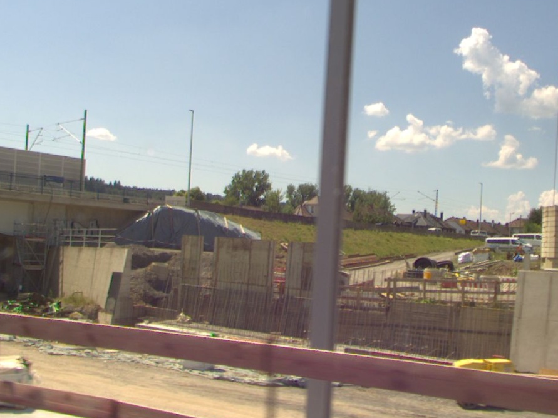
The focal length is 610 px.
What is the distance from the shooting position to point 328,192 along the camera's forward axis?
6653 millimetres

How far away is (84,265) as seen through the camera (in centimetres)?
4208

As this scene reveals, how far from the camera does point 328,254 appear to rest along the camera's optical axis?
660cm

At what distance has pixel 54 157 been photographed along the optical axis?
6122 cm

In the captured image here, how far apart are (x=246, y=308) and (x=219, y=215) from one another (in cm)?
2284

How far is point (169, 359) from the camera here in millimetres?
22312

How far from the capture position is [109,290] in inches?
1520

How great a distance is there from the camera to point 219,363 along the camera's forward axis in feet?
73.5

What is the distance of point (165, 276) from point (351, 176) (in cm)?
3771

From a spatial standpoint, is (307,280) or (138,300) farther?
(138,300)

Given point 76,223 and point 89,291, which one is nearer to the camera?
point 89,291

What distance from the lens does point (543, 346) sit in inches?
966

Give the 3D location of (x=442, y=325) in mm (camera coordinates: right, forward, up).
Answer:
(8174, 30460, -5653)

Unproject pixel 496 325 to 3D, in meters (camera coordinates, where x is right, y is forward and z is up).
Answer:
(10.41, 29.13, -5.40)

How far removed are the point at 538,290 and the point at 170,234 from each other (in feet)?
112

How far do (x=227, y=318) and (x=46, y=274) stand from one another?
17868mm

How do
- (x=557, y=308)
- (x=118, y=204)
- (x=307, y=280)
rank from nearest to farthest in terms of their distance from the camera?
(x=557, y=308), (x=307, y=280), (x=118, y=204)

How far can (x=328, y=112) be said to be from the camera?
6701 millimetres

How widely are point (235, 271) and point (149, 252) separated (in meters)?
12.6

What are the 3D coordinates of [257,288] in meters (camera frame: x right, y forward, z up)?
(-1.20, 34.73, -4.37)

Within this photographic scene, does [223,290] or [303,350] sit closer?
[303,350]

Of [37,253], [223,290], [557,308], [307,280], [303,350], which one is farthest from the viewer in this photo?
[37,253]

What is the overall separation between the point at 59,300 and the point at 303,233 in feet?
98.4
